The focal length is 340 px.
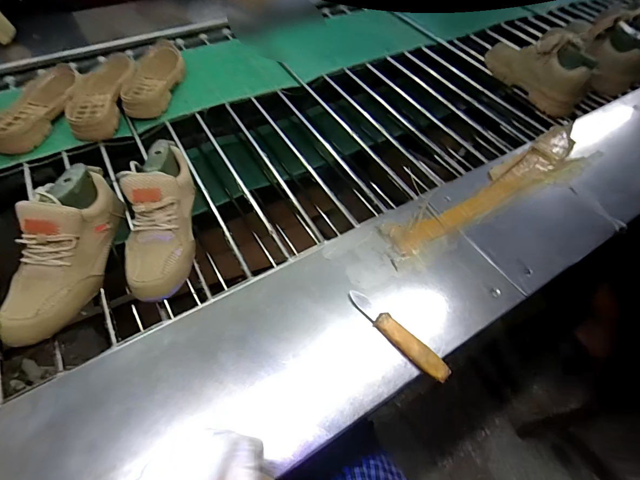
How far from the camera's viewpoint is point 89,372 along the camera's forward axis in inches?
16.84

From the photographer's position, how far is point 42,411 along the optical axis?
1.302ft

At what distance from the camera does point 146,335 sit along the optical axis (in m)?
0.460

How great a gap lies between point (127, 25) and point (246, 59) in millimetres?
463

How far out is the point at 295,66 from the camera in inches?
38.34

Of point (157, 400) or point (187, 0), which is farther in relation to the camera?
point (187, 0)

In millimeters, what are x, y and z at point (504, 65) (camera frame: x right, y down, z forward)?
(476, -451, 880)

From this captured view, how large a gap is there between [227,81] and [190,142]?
14.70 inches

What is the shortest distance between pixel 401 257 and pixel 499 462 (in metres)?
0.876

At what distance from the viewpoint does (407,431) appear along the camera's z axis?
1.013 m

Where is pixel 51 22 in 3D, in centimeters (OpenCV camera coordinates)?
(-78.8, -63.9, 100.2)

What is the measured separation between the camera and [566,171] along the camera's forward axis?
0.656 metres

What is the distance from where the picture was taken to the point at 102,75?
0.800m

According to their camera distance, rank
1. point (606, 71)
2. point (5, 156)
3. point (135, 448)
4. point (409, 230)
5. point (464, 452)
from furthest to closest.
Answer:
point (464, 452) > point (606, 71) > point (5, 156) > point (409, 230) > point (135, 448)

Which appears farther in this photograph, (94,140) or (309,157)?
(309,157)

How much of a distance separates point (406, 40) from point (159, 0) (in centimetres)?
80.0

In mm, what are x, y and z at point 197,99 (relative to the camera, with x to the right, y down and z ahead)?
(-295, -337, 819)

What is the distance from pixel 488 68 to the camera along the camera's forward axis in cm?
91.9

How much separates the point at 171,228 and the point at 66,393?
24.2 centimetres

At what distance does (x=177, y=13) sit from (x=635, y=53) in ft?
4.159

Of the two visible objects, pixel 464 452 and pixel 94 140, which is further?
pixel 464 452

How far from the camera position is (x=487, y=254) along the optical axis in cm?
55.6

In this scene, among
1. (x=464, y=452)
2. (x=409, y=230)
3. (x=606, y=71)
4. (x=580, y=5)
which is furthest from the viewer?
(x=580, y=5)
